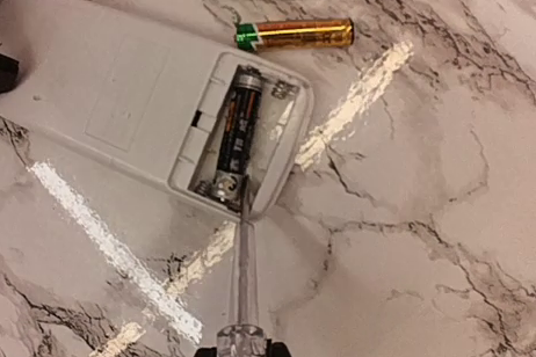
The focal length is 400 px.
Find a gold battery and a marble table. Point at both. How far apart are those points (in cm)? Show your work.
Gold battery: at (299, 33), depth ≈ 13.5 cm
Marble table: at (471, 233), depth ≈ 13.1 cm
Difference across the image ≈ 9.9 cm
Depth difference = 13.5 − 13.1 = 0.4 cm
Total distance = √(difference across the image² + depth difference²) = √(9.9² + 0.4²) = 9.9 cm
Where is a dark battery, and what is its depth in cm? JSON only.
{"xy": [239, 122], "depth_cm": 13.1}
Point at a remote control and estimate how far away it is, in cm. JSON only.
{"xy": [88, 82], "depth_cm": 13.5}
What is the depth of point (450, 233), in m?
0.132
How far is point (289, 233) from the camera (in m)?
0.139
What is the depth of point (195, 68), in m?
0.131
